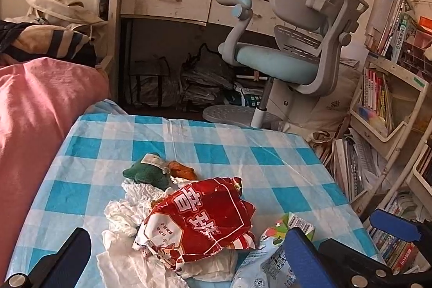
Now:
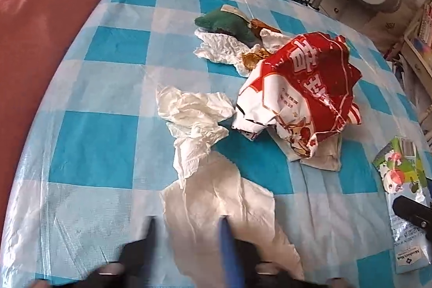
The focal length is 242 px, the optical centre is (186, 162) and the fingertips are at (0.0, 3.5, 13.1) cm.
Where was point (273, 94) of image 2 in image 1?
[151, 226]
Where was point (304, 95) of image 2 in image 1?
[183, 227]
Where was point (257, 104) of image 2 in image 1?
[142, 232]
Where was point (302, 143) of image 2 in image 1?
[172, 260]
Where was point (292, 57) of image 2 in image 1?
[175, 201]
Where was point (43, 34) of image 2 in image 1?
[17, 184]
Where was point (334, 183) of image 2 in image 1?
out of view
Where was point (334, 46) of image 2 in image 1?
[220, 188]
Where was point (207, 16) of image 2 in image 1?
[131, 168]
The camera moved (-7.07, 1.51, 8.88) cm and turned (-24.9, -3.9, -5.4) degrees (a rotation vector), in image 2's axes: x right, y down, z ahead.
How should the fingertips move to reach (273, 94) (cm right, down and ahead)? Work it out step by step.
In image 1: (151, 226)
Lens distortion: too large to triangulate
Estimated depth ≈ 14.3 cm
Right of the camera ≈ 5.6 cm
Down from the camera ≈ -4.4 cm
Offset = (right, down, depth) − fingertips = (5.6, -4.4, 14.3) − (0.0, 3.5, 13.1) = (5.6, -7.9, 1.2) cm
Between the fingers? no
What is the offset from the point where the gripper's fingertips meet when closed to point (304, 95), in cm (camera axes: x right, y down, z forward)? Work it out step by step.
In image 1: (183, 227)
Lens distortion: too large to triangulate
Estimated depth ≈ 15.5 cm
Right of the camera ≈ 8.6 cm
Down from the camera ≈ -4.9 cm
Offset = (right, down, depth) − fingertips = (8.6, -4.9, 15.5) − (0.0, 3.5, 13.1) = (8.6, -8.4, 2.4) cm
Between the fingers? no
